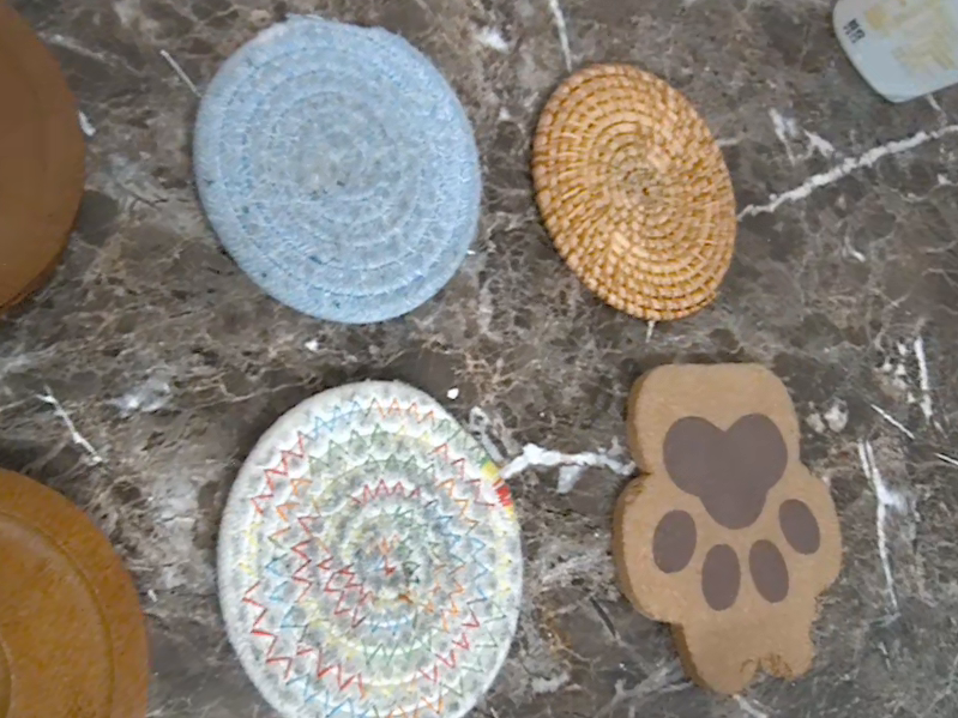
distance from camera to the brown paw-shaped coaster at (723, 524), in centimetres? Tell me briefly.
Depth: 32.3 cm.
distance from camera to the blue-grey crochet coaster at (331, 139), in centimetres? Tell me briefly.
Depth: 28.1 cm.
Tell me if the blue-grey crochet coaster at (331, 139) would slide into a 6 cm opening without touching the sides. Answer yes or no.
No.
